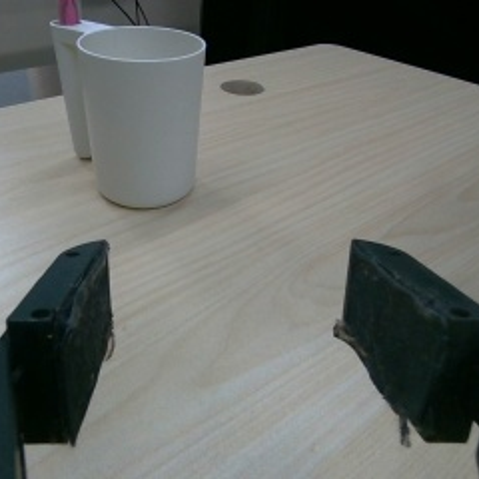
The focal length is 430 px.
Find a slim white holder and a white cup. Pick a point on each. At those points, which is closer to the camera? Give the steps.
Slim white holder: pixel (68, 80), depth ≈ 29.6 cm
White cup: pixel (142, 114), depth ≈ 24.0 cm
Compare the depths: 24.0 < 29.6
Answer: white cup
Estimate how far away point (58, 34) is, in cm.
27.8
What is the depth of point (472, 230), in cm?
28.0
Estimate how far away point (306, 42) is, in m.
1.361
